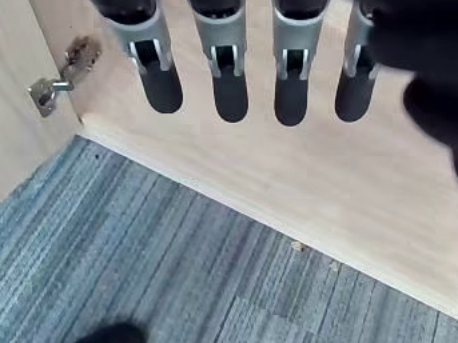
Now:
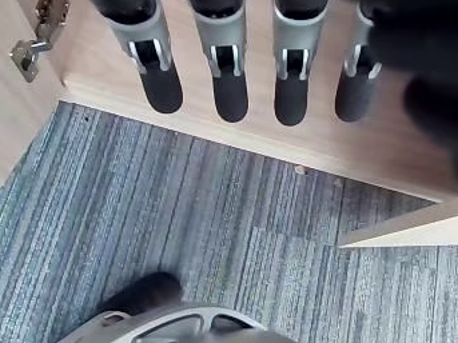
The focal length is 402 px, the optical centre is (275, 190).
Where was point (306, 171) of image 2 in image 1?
[302, 248]
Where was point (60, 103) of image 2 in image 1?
[76, 137]
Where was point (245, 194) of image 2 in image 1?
[235, 260]
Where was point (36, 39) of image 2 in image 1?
[60, 78]
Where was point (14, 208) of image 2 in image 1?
[1, 231]
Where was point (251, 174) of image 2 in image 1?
[246, 240]
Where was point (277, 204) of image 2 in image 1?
[265, 277]
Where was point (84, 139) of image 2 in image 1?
[89, 175]
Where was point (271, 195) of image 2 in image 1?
[262, 266]
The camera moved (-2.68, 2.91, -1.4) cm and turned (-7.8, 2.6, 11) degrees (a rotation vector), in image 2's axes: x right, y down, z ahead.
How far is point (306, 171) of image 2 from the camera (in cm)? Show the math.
In image 1: (302, 248)
Lens distortion: small
Without the rotation = (302, 248) rotated by (7.8, -2.6, -11) degrees = (289, 189)
Shift in y = 189 - 171 = 18 px
Pixels from centre = 189 - 190 = -1 px
Depth = (focal length * move down - pixels from centre * move ahead) / shift = (402 * 2.91 - (-1) * (-1.4)) / 18 = (1169.82 - 1.4) / 18 = 1168.42 / 18 = 64.9 cm
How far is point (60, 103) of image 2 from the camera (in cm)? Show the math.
In image 1: (76, 137)
Lens distortion: small
Without the rotation = (76, 137) rotated by (7.8, -2.6, -11) degrees = (36, 121)
Shift in x = 36 - 60 = -24 px
Pixels from centre = 36 - 275 = -239 px
Depth = (focal length * move right - pixels from centre * move ahead) / shift = (402 * (-2.68) - (-239) * (-1.4)) / (-24) = (-1077.36 - 334.6) / (-24) = -1411.96 / (-24) = 58.8 cm
